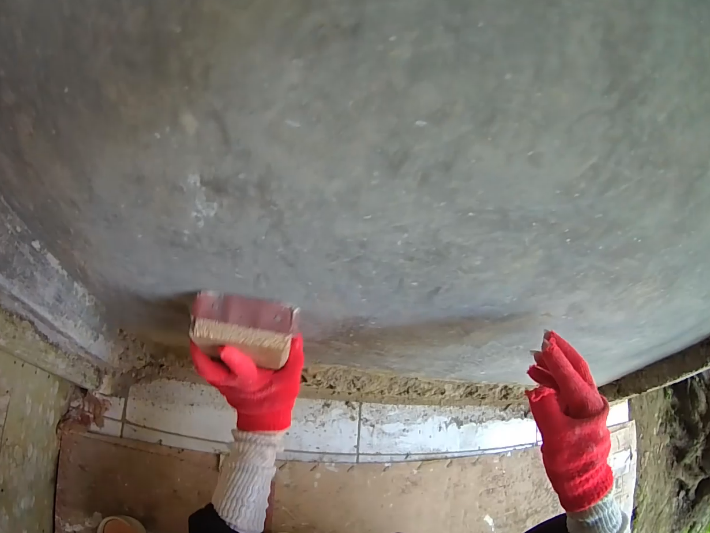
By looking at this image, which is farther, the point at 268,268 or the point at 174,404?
the point at 174,404

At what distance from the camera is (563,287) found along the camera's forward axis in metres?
0.256

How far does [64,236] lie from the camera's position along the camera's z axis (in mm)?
219

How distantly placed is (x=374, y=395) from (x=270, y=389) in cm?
25.7

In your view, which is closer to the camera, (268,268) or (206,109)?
(206,109)

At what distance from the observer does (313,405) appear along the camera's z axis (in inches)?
21.76

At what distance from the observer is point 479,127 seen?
0.137 meters

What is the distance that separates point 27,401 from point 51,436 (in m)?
0.102

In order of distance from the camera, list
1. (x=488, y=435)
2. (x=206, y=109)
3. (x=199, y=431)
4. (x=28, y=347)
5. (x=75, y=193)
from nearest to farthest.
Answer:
(x=206, y=109) → (x=75, y=193) → (x=28, y=347) → (x=199, y=431) → (x=488, y=435)

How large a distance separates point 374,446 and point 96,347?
463mm

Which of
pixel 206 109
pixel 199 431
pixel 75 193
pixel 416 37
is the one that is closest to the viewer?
pixel 416 37

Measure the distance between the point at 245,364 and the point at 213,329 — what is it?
2.14 inches

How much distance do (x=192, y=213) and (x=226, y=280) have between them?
87mm

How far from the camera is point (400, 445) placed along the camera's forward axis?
0.556 meters

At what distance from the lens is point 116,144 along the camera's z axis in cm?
14.2

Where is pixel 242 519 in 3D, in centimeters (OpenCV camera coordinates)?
(-10.7, 27.0, 29.0)

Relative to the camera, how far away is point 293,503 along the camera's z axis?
465mm

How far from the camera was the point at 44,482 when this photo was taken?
309mm

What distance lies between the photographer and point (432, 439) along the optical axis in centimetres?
57.4

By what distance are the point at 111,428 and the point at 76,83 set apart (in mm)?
555

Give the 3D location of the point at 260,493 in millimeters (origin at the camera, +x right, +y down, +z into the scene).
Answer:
(-96, 255, 328)

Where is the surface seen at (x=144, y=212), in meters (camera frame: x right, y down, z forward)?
(-0.130, -0.035, 0.192)

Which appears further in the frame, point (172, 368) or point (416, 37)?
point (172, 368)
